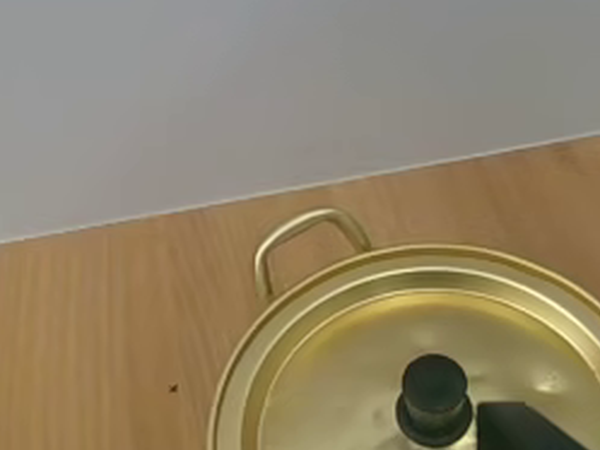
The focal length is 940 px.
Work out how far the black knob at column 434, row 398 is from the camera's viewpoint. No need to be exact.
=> 325 millimetres.
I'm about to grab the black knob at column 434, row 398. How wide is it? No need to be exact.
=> 25 millimetres.
